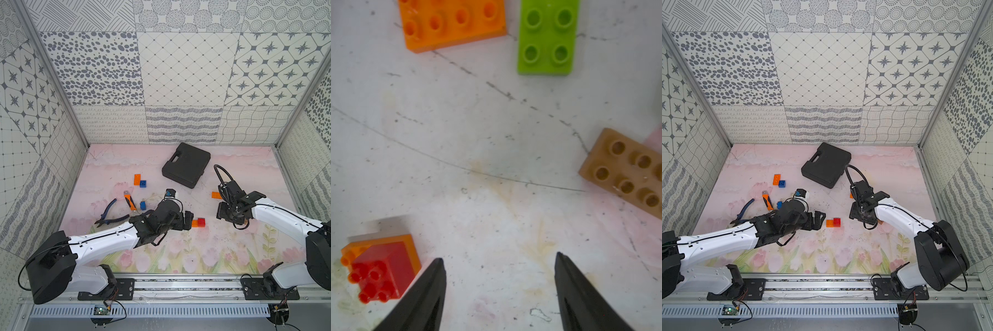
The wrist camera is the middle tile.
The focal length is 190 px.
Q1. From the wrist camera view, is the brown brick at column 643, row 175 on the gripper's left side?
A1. no

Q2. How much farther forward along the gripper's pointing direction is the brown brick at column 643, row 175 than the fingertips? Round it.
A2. approx. 3 centimeters

